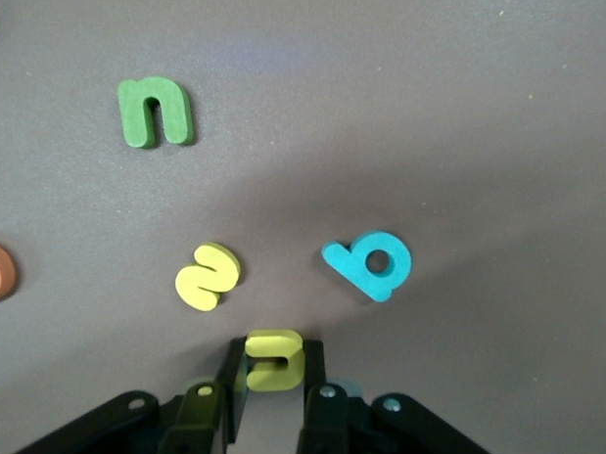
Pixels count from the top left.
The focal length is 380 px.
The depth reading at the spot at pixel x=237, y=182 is 0.149 m.
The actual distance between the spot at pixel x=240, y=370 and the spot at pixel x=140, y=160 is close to 0.089 m.
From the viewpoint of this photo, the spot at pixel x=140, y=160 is 0.147 m away.
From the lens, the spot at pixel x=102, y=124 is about 0.145 m away.
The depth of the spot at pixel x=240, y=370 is 0.139 m.
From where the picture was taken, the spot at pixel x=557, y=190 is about 0.154 m away.
